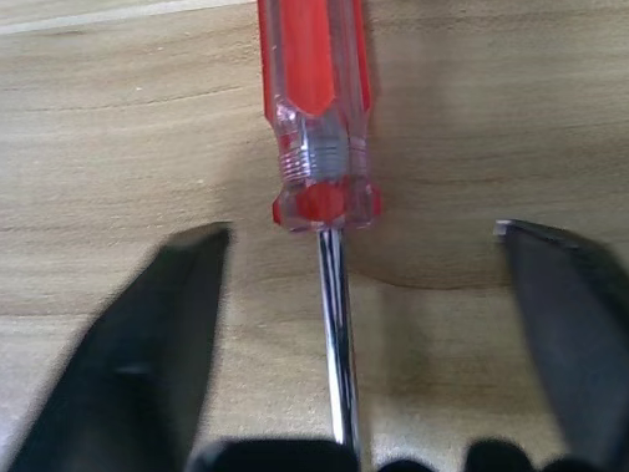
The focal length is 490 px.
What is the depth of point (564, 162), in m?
0.11
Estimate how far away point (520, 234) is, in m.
0.10
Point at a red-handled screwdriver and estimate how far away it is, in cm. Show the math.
Location: (316, 87)
Edges: (281, 177), (367, 170)
Apparent size = √((367 - 281)² + (177 - 170)²) = 86 px
Physical size ≈ 1.9 cm
Distance from the camera = focal length × physical size / apparent size = 490 × 1.9 / 86 = 10.8 cm
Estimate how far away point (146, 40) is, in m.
0.13
